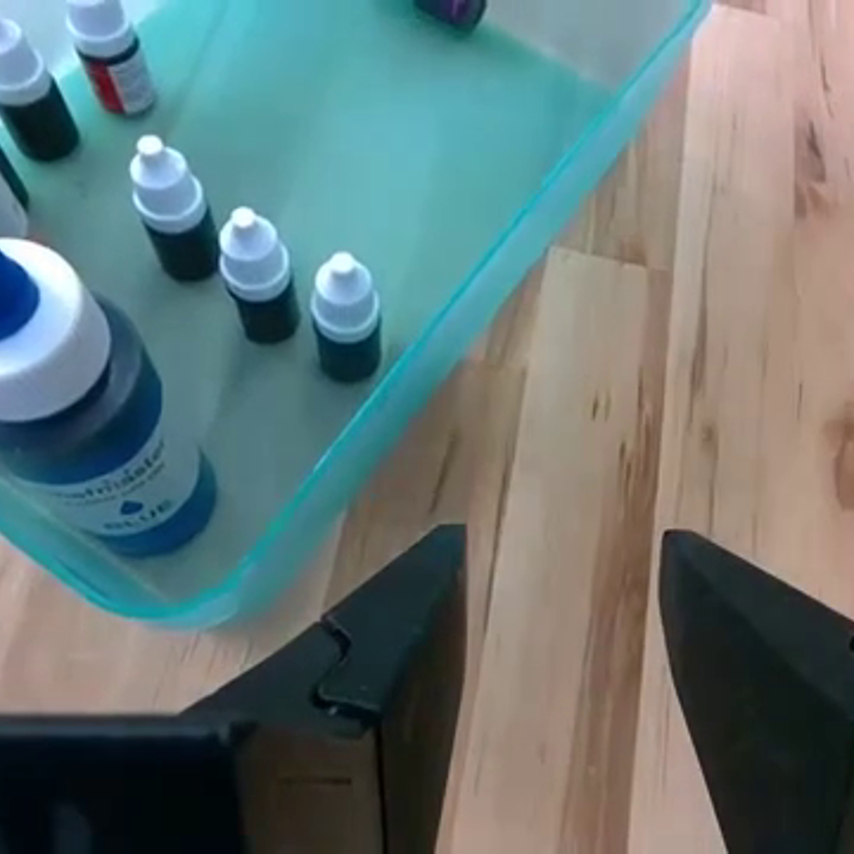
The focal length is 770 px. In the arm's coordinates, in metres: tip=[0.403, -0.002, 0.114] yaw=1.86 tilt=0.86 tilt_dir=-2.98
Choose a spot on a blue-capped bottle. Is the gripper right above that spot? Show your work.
Blue-capped bottle: pixel (32, 357)
Where the gripper would land: (489, 700)
Error right in the image ≈ -0.087 m
Error up in the image ≈ 0.034 m
Image right, in the arm's axes = (cos(yaw), sin(yaw)) = (cos(1.86), sin(1.86)) = (-0.285, 0.958)
Image up, in the arm's axes = (-sin(yaw), cos(yaw)) = (-0.958, -0.285)
Move = error right × image right + error up × image up = -0.087 × (-0.285, 0.958) + 0.034 × (-0.958, -0.285) = (-0.008, -0.093) m
New position = tip + move = (0.403, -0.002) + (-0.008, -0.093) = (0.395, -0.095) m
Length of the move = √((-0.008)² + (-0.093)²) = 0.093 m
Lined up (within 0.02 m)? 0.093 ≥ 0.02, so no
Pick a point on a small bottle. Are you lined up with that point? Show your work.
Small bottle: pixel (174, 209)
Where the gripper would land: (489, 700)
Error right in the image ≈ -0.095 m
Error up in the image ≈ 0.122 m
Image right, in the arm's axes = (cos(yaw), sin(yaw)) = (cos(1.86), sin(1.86)) = (-0.285, 0.958)
Image up, in the arm's axes = (-sin(yaw), cos(yaw)) = (-0.958, -0.285)
Move = error right × image right + error up × image up = -0.095 × (-0.285, 0.958) + 0.122 × (-0.958, -0.285) = (-0.090, -0.126) m
New position = tip + move = (0.403, -0.002) + (-0.090, -0.126) = (0.313, -0.128) m
Length of the move = √((-0.090)² + (-0.126)²) = 0.155 m
Lined up (within 0.02 m)? 0.155 ≥ 0.02, so no
